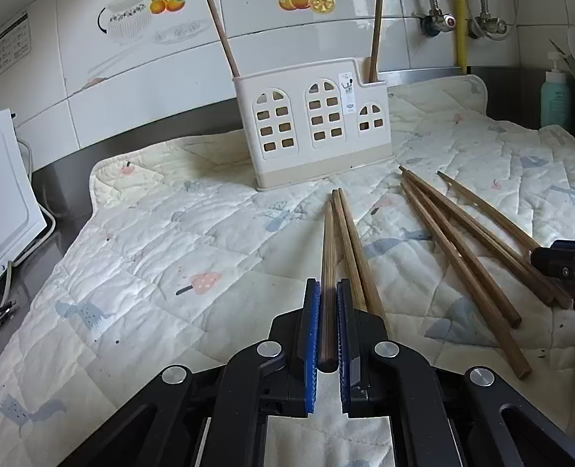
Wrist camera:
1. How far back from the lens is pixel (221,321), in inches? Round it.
8 inches
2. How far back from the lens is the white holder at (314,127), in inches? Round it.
14 inches
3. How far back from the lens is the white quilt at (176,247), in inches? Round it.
12 inches
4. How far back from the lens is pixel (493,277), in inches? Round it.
7 inches
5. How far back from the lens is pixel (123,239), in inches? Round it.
14 inches
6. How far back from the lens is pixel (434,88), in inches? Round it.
19 inches
